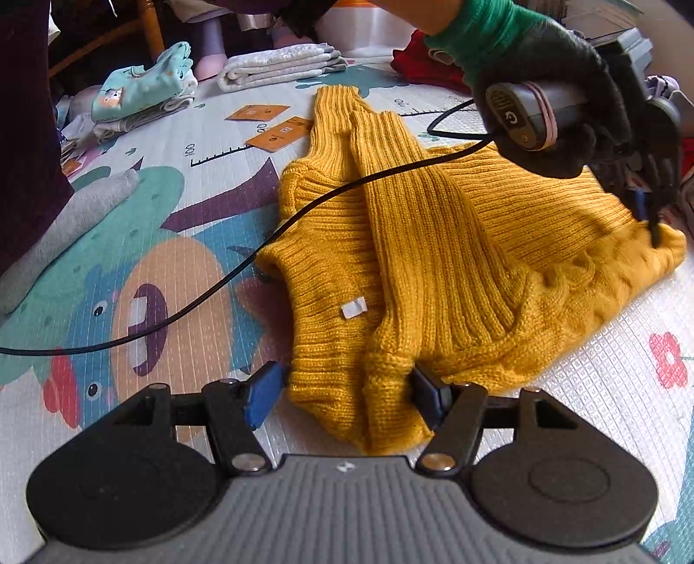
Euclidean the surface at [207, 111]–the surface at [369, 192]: 40.5 cm
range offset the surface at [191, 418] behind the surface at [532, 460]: 3.2 cm
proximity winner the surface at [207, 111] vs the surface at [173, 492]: The surface at [173, 492]
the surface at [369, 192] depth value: 22.6 cm
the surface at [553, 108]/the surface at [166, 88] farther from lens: The surface at [166, 88]
